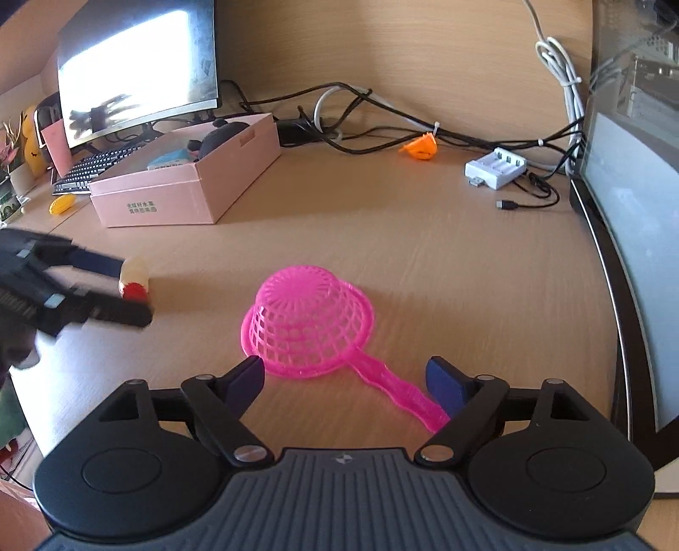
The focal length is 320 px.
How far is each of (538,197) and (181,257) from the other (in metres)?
0.384

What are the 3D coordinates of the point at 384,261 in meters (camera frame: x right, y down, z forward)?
(0.029, -0.020, 0.237)

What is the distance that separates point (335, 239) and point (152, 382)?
179mm

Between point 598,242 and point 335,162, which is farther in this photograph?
point 335,162

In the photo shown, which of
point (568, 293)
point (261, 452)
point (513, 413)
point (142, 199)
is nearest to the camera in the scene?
point (261, 452)

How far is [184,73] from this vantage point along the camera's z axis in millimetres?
382

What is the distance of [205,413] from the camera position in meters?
0.068

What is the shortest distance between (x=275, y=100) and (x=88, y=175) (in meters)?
0.411

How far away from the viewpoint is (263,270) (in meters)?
0.239

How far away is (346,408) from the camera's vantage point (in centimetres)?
15.5

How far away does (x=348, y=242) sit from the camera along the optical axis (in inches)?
10.19

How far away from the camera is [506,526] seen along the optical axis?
0.036m

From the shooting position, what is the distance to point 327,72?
1.399 feet

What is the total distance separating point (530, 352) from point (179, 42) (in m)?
0.612

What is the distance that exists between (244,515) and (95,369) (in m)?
0.213

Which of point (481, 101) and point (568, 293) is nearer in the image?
point (568, 293)

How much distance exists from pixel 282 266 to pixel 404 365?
4.84 inches

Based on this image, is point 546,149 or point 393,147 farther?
point 393,147

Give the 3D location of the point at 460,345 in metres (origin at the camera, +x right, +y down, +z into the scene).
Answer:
(0.068, 0.034, 0.178)

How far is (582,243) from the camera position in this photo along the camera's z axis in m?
0.245

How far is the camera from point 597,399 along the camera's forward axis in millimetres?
136

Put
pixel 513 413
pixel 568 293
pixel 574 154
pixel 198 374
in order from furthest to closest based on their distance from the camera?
1. pixel 574 154
2. pixel 568 293
3. pixel 198 374
4. pixel 513 413

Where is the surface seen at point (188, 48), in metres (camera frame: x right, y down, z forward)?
(-0.250, -0.383, 0.350)
